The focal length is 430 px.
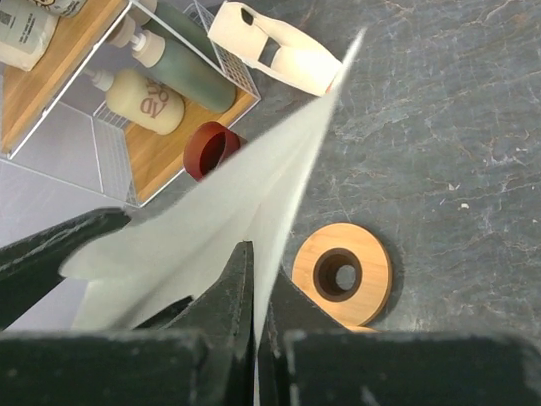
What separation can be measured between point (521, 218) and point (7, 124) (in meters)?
0.664

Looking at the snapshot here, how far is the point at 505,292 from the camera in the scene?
1.343ft

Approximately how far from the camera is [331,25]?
2.060 feet

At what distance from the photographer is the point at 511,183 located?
0.432m

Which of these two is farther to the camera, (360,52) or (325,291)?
(360,52)

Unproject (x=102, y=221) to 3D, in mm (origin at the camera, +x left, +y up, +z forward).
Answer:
(51, -6, 130)

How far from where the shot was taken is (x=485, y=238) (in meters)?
0.432

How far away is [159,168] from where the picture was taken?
76.2 centimetres

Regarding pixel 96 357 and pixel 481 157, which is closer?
pixel 96 357

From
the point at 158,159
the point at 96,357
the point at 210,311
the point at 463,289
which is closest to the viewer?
the point at 96,357

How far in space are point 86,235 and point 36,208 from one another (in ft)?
2.373

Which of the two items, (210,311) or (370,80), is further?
(370,80)

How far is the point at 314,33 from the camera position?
0.643 metres

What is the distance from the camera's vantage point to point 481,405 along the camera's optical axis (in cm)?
3.1

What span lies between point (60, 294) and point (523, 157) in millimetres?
781

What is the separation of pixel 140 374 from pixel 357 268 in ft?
1.533

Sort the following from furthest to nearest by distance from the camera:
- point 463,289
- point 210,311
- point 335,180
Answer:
1. point 335,180
2. point 463,289
3. point 210,311

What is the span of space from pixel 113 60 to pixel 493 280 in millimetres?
600

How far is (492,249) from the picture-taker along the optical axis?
42.6 centimetres

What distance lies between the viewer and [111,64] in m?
0.674

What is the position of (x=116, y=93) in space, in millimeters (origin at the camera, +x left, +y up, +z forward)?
(245, 174, 677)

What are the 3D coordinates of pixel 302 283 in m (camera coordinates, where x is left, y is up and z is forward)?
(-0.037, -0.095, 0.511)

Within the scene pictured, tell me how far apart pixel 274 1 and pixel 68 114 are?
0.422 m
